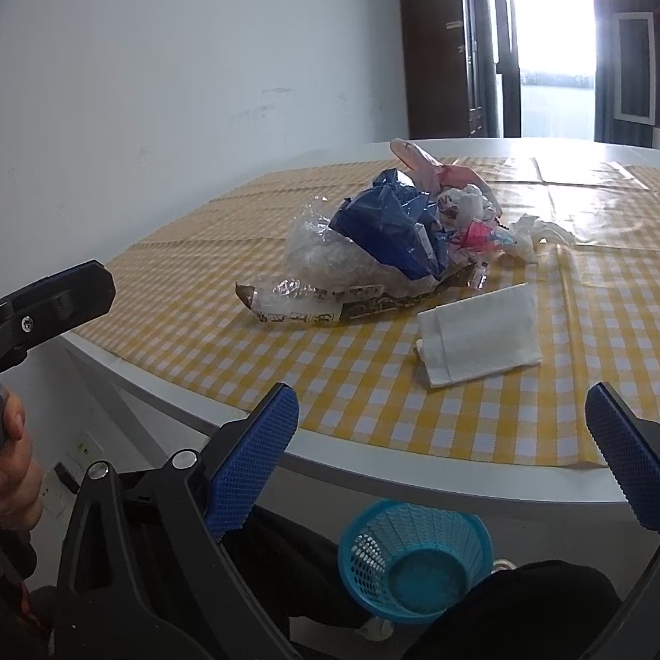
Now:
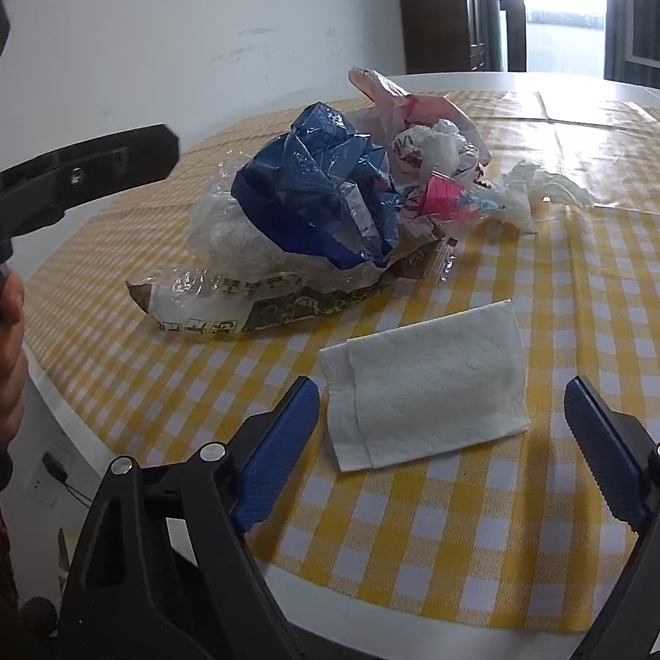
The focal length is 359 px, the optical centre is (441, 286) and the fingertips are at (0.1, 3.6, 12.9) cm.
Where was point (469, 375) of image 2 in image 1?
[507, 323]
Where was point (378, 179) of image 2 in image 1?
[435, 223]
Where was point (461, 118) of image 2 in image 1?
[481, 183]
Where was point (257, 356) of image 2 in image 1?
[353, 334]
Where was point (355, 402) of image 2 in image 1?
[442, 341]
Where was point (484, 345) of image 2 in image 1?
[515, 307]
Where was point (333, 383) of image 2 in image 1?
[425, 334]
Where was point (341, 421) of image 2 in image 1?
[433, 353]
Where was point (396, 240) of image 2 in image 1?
[447, 264]
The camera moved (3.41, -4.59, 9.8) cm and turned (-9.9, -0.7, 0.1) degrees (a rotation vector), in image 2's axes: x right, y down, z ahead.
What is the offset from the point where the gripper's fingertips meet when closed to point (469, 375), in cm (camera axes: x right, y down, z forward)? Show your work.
Match in image 1: (507, 323)
Lens distortion: small
With the camera's turn undone = (507, 323) rotated by (9.9, 0.7, -0.1) degrees = (511, 261)
Shift in y = 261 - 375 = -114 px
Pixels from centre = 261 - 286 = -25 px
Depth = (focal length * move down - pixels from centre * move ahead) / shift = (359 * (-4.59) - (-25) * 9.8) / (-114) = (-1647.81 - (-245)) / (-114) = -1402.81 / (-114) = 12.3 cm
Right of the camera = (x - centre x) * depth / focal length = (469 - 441) * 12.3 / 359 = 1.0 cm
Down from the camera = (y - centre y) * depth / focal length = (375 - 286) * 12.3 / 359 = 3.0 cm
Offset = (right, down, depth) - fingertips = (1.0, 3.0, 12.3) - (0.1, 3.6, 12.9) = (0.9, -0.6, -0.6) cm
Would closing now pinch that exact spot? yes
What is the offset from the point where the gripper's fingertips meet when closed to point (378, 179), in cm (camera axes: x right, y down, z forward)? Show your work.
Match in image 1: (435, 223)
Lens distortion: small
With the camera's turn undone = (435, 223) rotated by (9.9, 0.7, -0.1) degrees = (439, 156)
Shift in x = 439 - 378 = 61 px
Pixels from centre = 439 - 441 = -2 px
Depth = (focal length * move right - pixels from centre * move ahead) / shift = (359 * 3.41 - (-2) * 9.8) / 61 = (1224.19 - (-19.6)) / 61 = 1243.79 / 61 = 20.4 cm
Right of the camera: about -3.7 cm
Down from the camera: about -6.4 cm
Offset = (right, down, depth) - fingertips = (-3.7, -6.4, 20.4) - (0.1, 3.6, 12.9) = (-3.8, -10.0, 7.5) cm
Would closing now pinch that exact spot? no
